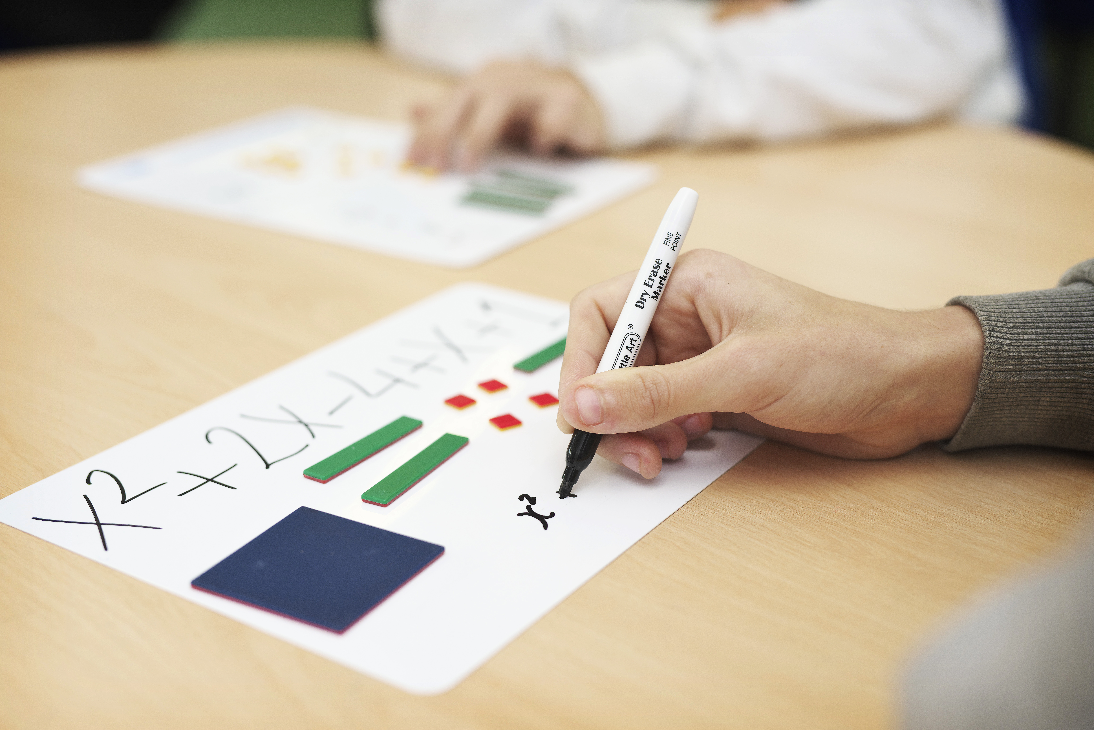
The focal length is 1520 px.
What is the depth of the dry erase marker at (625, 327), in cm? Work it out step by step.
Edges: (690, 189), (560, 498)
Actual span parallel to the image plane ≈ 12.9 cm
Apparent span = sqrt((690 - 560)^2 + (498 - 189)^2) = 335 px
Depth = focal length * actual span / apparent span = 1520 * 12.9 / 335 = 58.5 cm
